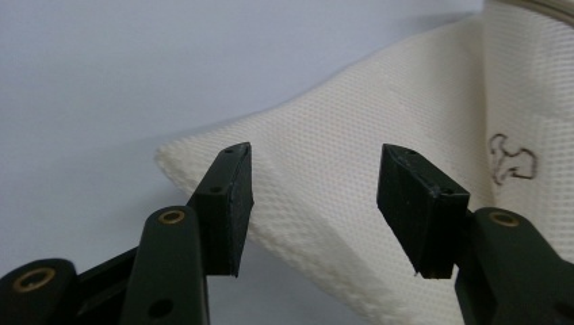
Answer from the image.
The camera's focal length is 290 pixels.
[request] How far away does the bag seen at <325, 127> sit from the point where this was shot (centimetres)? Round it. Format: JSON
[reply] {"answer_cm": 20}
[request] Which is closest to the camera between point <137, 148> and point <488, 174>? Format: JSON
[reply] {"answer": "point <137, 148>"}
[request] camera to point <374, 98> distance pls
[centimetres] Round it. Format: JSON
[reply] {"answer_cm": 23}
[request] I want the one farther from the camera, point <255, 29> or point <178, 76>. Format: JSON
[reply] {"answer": "point <255, 29>"}
[request] Checking: how far is point <294, 115> from my camera right now (centimetres)? Round it. Format: JSON
[reply] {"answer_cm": 20}
[request] Give the depth of point <395, 125> relative to the camera. [centimetres] Round it. Format: JSON
[reply] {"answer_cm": 23}
